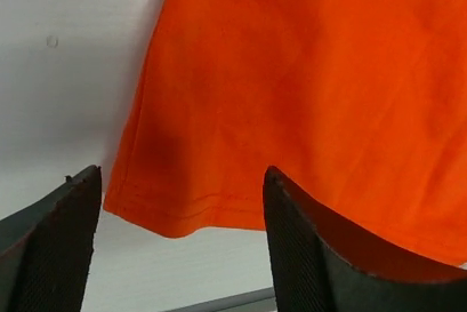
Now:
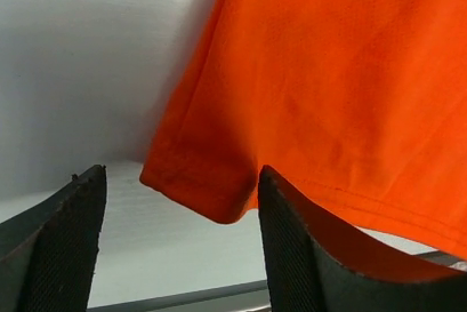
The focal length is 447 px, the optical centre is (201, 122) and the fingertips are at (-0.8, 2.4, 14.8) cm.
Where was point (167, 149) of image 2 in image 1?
[122, 180]
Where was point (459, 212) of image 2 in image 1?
[411, 217]
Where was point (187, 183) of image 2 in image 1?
[146, 208]
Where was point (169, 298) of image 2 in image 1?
out of view
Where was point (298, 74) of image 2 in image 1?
[228, 111]
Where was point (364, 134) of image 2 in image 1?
[298, 154]
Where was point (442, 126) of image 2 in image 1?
[372, 141]
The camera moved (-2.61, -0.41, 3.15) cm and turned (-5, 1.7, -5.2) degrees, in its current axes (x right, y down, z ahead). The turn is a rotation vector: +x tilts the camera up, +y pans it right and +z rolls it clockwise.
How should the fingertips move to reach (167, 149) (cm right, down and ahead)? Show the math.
Same point in image 1: (122, 180)
Lens distortion: small
With the camera's turn undone = (122, 180) rotated by (5, -1.7, 5.2) degrees = (106, 133)
Disparity in x = 106 − 167 = -61 px
Pixels from centre = 106 − 201 = -95 px
Depth = (focal length × move right − pixels from centre × move ahead) ÷ disparity = (447 × (-2.61) − (-95) × 3.15) ÷ (-61) = (-1166.67 − (-299.25)) ÷ (-61) = -867.42 ÷ (-61) = 14.2 cm
Right of the camera = (x − centre x) × depth ÷ focal length = (167 − 201) × 14.2 ÷ 447 = -1.1 cm
Down from the camera = (y − centre y) × depth ÷ focal length = (149 − 122) × 14.2 ÷ 447 = 0.9 cm
Offset = (right, down, depth) − fingertips = (-1.1, 0.9, 14.2) − (-0.8, 2.4, 14.8) = (-0.3, -1.5, -0.6) cm
Would closing now pinch that exact spot? maybe
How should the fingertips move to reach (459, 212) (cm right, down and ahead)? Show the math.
Same point in image 1: (411, 217)
Lens distortion: small
With the camera's turn undone = (411, 217) rotated by (5, -1.7, 5.2) degrees = (384, 193)
Disparity in x = 384 − 459 = -75 px
Pixels from centre = 384 − 201 = 183 px
Depth = (focal length × move right − pixels from centre × move ahead) ÷ disparity = (447 × (-2.61) − 183 × 3.15) ÷ (-75) = (-1166.67 − 576.45) ÷ (-75) = -1743.12 ÷ (-75) = 23.2 cm
Right of the camera ≈ 13.5 cm
Down from the camera ≈ 4.7 cm
Offset = (right, down, depth) − fingertips = (13.5, 4.7, 23.2) − (-0.8, 2.4, 14.8) = (14.3, 2.3, 8.4) cm
Would closing now pinch that exact spot? no
